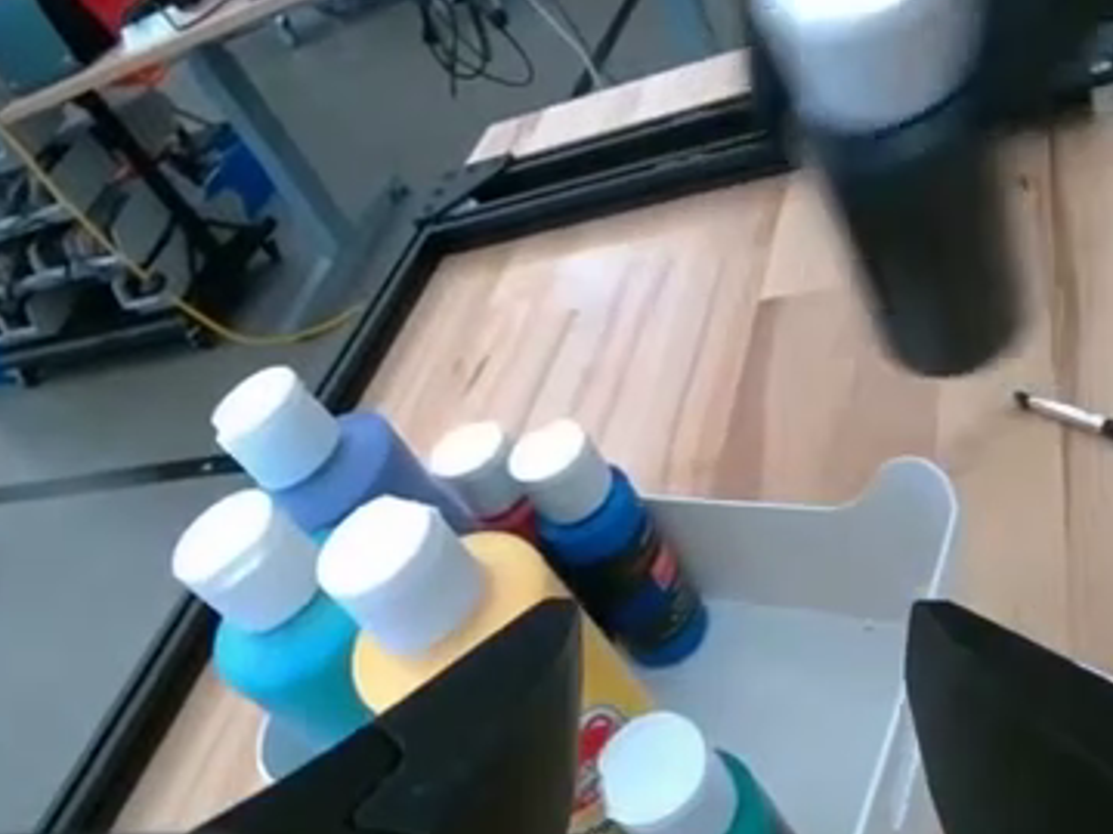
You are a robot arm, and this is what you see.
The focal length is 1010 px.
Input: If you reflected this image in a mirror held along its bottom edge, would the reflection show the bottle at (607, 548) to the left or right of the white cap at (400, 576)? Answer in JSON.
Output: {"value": "right"}
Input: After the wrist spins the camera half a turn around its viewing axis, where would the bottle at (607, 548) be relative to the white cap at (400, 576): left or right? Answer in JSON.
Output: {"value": "left"}
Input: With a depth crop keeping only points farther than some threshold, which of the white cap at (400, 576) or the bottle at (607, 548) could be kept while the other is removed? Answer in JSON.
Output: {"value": "the bottle"}
